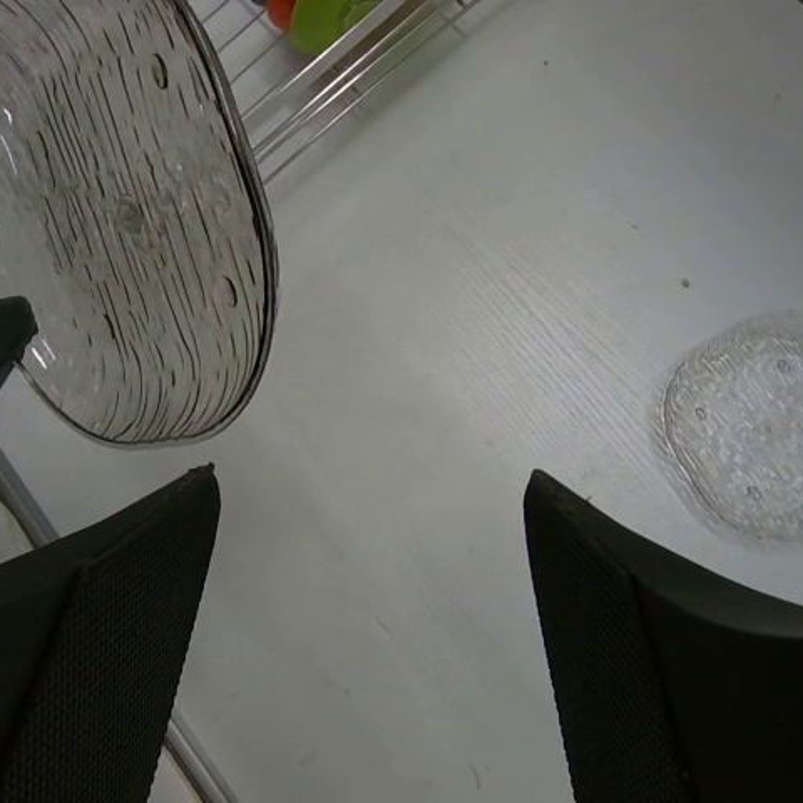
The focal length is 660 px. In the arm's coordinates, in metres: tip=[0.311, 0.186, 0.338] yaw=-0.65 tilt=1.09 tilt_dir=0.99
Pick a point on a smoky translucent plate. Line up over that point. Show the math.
Smoky translucent plate: at (785, 430)
Going straight down, the gripper lands at: (449, 524)
Offset right in the picture: about 0.229 m
Offset up in the picture: about 0.062 m
Picture right, in the arm's axes = (cos(yaw), sin(yaw)) = (cos(-0.65), sin(-0.65)) = (0.796, -0.605)
Picture up, in the arm's axes = (-sin(yaw), cos(yaw)) = (0.605, 0.796)
Move = offset right * picture right + offset up * picture up = 0.229 * (0.796, -0.605) + 0.062 * (0.605, 0.796) = (0.220, -0.089) m
Goal = tip + move = (0.311, 0.186) + (0.220, -0.089) = (0.531, 0.097) m
Length of the move = sqrt(0.220^2 + (-0.089)^2) = 0.237 m
Lined up before the move (within 0.02 m)? 0.237 >= 0.02, so no
